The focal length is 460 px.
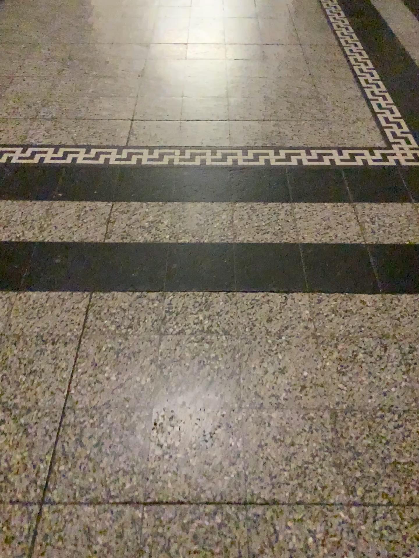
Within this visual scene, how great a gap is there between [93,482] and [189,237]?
756 mm

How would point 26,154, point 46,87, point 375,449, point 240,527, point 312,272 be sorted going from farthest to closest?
point 46,87, point 26,154, point 312,272, point 375,449, point 240,527

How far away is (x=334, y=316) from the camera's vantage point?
1.23 metres

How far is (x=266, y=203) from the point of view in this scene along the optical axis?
157 centimetres

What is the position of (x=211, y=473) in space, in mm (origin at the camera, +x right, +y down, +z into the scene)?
(6, 412, 953)

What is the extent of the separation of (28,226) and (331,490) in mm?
1148

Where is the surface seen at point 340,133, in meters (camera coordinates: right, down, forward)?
(0.54, -0.57, 1.88)

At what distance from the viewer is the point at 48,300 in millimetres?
1264

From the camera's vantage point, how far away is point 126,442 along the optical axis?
998 mm

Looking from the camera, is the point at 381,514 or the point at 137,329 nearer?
the point at 381,514

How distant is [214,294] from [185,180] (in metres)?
0.54

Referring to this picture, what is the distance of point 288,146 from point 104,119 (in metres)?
0.77

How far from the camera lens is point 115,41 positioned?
8.32 ft

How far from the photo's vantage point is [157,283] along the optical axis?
130cm

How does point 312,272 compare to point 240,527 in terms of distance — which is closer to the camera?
point 240,527

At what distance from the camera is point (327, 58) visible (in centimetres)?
239

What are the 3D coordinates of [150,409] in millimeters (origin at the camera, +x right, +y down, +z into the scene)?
(-132, 310, 1050)

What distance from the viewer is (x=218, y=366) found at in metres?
1.13

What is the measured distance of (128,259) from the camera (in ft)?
4.51

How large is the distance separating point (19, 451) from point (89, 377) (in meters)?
0.21

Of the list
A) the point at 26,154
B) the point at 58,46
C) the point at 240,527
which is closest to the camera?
the point at 240,527

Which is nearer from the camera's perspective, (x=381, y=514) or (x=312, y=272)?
(x=381, y=514)

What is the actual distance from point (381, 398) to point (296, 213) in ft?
2.22
